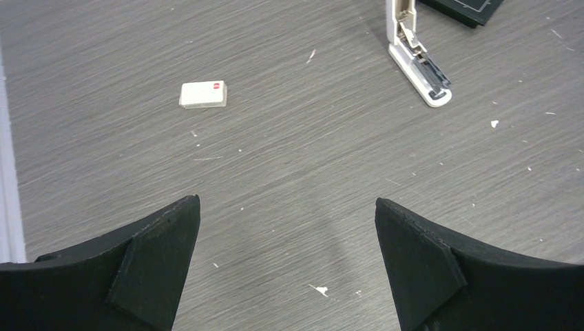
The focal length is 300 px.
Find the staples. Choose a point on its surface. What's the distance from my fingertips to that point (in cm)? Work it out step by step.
Where the fingertips would meet: pixel (286, 203), depth ≈ 14.9 cm
Staples: pixel (203, 94), depth ≈ 38.0 cm
Forward = object depth - fingertip depth = 38.0 - 14.9 = 23.1 cm
Right of the fingertips ≈ -11.1 cm
Down from the fingertips ≈ -11.1 cm
Distance = √(forward² + right² + down²) = √(23.1² + (-11.1)² + (-11.1)²) = 27.9 cm
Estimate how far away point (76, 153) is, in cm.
39.3
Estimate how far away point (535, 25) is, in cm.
37.9
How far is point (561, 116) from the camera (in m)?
0.344
